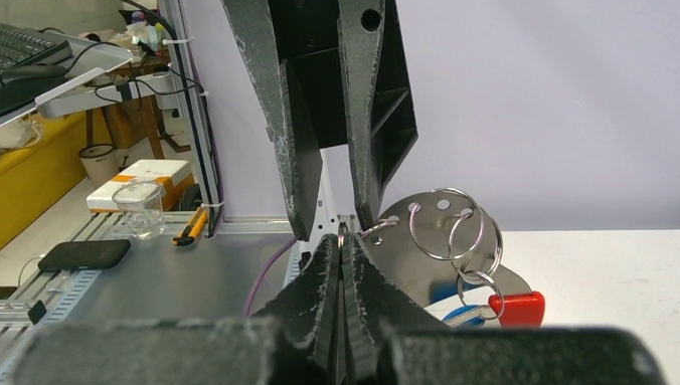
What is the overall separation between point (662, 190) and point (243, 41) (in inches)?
36.41

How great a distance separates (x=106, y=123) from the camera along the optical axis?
2900 millimetres

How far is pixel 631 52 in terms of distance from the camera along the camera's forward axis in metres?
0.703

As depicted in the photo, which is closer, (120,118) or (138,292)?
(138,292)

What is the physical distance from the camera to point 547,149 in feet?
2.596

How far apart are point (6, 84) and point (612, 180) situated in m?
0.949

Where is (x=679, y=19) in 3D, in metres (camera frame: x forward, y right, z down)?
(0.675, 0.540, -0.275)

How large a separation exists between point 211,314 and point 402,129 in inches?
22.22

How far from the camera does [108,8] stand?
322.2 centimetres

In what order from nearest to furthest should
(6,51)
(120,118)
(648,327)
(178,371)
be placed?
(178,371) < (6,51) < (648,327) < (120,118)

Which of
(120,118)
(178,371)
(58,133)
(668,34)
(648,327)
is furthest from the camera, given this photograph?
(120,118)

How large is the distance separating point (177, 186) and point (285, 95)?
52.20 inches

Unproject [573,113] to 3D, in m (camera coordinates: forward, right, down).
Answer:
(0.758, 0.414, -0.141)

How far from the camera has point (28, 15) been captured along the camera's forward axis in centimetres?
291.4

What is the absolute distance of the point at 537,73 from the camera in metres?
0.727

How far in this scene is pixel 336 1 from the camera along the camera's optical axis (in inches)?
7.30

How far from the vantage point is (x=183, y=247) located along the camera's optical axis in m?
0.829

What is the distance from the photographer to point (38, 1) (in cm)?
292.5

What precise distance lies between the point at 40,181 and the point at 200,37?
2247 millimetres

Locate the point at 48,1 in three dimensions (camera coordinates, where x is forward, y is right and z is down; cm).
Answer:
(296.3, -199.4, -130.9)

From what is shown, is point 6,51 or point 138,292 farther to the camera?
point 138,292

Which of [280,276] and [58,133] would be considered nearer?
[280,276]

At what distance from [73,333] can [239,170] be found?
830 mm
